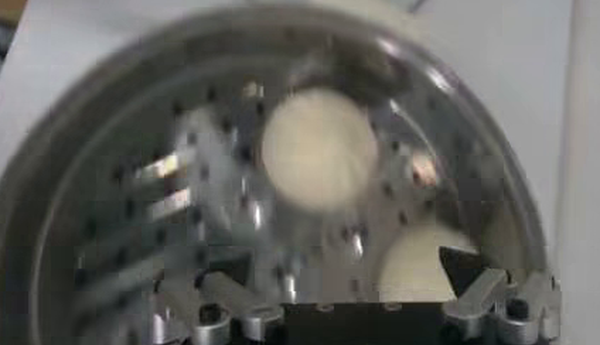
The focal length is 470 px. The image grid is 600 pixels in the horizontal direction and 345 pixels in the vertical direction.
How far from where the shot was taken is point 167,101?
0.305 meters

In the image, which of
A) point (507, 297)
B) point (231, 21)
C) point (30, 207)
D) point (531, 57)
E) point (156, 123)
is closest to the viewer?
point (507, 297)

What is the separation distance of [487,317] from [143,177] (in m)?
0.220

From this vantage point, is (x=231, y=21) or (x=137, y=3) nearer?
(x=231, y=21)

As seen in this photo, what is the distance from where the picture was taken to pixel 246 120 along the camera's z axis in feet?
1.037

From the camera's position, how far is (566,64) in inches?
22.09

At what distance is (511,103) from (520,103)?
0.039 feet

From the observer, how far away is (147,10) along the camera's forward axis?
1.527 feet

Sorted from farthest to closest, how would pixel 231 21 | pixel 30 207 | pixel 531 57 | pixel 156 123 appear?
1. pixel 531 57
2. pixel 156 123
3. pixel 231 21
4. pixel 30 207

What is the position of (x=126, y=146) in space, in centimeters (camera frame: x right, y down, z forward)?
(-10.8, -1.7, 29.7)

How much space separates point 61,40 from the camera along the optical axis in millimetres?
445

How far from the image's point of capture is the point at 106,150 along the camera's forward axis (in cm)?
29.2

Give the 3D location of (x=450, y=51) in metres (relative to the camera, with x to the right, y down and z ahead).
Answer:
(0.175, -0.140, 0.526)

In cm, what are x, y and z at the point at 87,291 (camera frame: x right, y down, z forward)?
(-12.4, 7.0, 28.2)

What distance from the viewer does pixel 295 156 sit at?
280 mm

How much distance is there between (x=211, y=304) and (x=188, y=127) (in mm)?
171

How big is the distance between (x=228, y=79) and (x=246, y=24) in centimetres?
5.1

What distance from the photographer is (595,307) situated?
462 mm

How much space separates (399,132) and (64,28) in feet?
1.099

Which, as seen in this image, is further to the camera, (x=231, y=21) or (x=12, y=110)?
(x=12, y=110)

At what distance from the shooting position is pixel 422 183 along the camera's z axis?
1.083 ft

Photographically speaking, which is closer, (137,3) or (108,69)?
(108,69)

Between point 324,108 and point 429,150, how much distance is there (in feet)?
0.292
